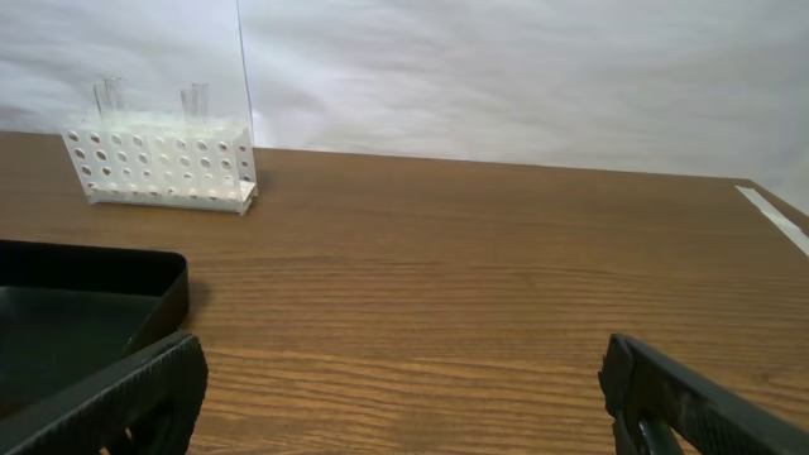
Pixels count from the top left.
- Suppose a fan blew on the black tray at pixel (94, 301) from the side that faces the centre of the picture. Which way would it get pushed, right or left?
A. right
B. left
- B
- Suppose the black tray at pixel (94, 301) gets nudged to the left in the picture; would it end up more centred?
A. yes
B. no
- B
